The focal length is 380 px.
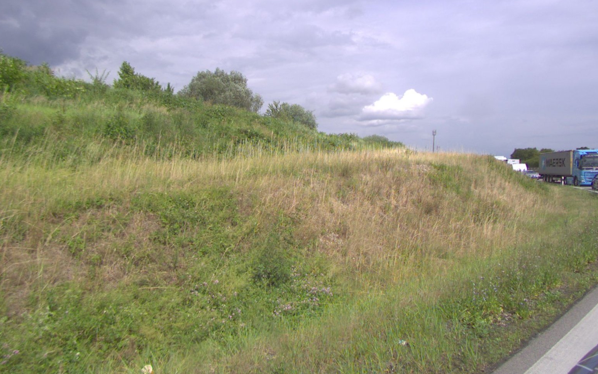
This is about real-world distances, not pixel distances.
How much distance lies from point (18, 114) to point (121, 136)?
116 inches

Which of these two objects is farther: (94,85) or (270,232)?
(94,85)

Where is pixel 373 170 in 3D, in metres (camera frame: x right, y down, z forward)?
(2.44, -0.52, 12.63)

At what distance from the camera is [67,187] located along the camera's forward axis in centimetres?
645

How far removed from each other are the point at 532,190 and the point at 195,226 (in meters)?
22.6

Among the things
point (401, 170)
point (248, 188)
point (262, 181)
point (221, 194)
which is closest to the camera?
point (221, 194)

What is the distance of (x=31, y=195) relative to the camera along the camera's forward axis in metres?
5.37

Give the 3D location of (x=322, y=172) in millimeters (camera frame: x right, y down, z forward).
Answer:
(654, -381, 10844)

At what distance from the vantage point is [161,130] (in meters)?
14.0

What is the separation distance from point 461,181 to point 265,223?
1083 centimetres

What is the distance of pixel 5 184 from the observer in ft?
19.2

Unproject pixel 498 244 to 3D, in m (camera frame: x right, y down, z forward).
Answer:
(5.20, 1.43, 10.29)

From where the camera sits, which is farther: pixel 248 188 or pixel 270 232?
pixel 248 188

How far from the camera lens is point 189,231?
605 cm

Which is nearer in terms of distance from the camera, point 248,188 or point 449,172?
point 248,188

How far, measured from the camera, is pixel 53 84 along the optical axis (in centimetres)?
1654

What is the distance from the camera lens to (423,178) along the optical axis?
13.7 meters

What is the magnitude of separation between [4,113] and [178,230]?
27.5ft

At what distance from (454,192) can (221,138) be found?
365 inches

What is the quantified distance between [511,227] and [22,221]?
11.4 meters

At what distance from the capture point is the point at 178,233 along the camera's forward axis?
5958 millimetres

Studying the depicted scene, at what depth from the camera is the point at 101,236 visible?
5.08 metres

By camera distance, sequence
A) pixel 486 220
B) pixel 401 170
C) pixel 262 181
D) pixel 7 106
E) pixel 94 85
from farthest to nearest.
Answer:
pixel 94 85 → pixel 401 170 → pixel 486 220 → pixel 7 106 → pixel 262 181
